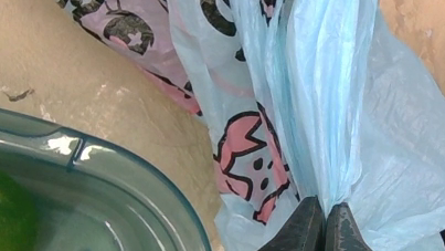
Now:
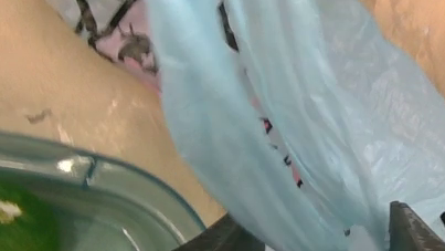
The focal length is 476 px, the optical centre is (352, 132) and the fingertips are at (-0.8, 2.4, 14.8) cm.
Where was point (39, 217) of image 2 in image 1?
[16, 199]
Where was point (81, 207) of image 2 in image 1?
[61, 194]
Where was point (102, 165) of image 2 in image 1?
[90, 146]
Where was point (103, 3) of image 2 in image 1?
out of view
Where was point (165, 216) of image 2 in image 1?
[155, 205]
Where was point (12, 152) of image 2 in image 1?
out of view
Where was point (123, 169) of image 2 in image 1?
[113, 152]
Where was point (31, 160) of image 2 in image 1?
[11, 136]
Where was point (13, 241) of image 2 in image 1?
out of view
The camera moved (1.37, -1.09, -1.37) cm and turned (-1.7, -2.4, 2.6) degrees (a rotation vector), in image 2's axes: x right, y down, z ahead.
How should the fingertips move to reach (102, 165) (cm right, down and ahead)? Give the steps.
In image 1: (90, 146)
Lens distortion: small
Corrected for the turn = (90, 146) rotated by (1.7, 2.4, -2.6) degrees = (116, 143)
Disparity in y = 143 - 165 = -22 px
Pixels from centre = 143 - 132 = 11 px
Depth = (focal length * move down - pixels from centre * move ahead) / disparity = (476 * (-1.09) - 11 * (-1.37)) / (-22) = (-518.84 - (-15.07)) / (-22) = -503.77 / (-22) = 22.9 cm
Right of the camera = (x - centre x) * depth / focal length = (102 - 352) * 22.9 / 476 = -12.0 cm
Down from the camera = (y - centre y) * depth / focal length = (165 - 132) * 22.9 / 476 = 1.6 cm
Offset = (right, down, depth) - fingertips = (-12.0, 1.6, 22.9) - (-0.8, 2.4, 14.8) = (-11.2, -0.8, 8.1) cm
Between the fingers? no
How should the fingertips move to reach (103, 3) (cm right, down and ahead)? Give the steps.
In image 1: out of view, so can't triangulate
Depth by eye ≈ 24.5 cm
Right of the camera = (x - centre x) * depth / focal length = (103 - 352) * 24.5 / 476 = -12.8 cm
Down from the camera = (y - centre y) * depth / focal length = (3 - 132) * 24.5 / 476 = -6.6 cm
Offset = (right, down, depth) - fingertips = (-12.8, -6.6, 24.5) - (-0.8, 2.4, 14.8) = (-12.0, -9.0, 9.7) cm
Between the fingers? no
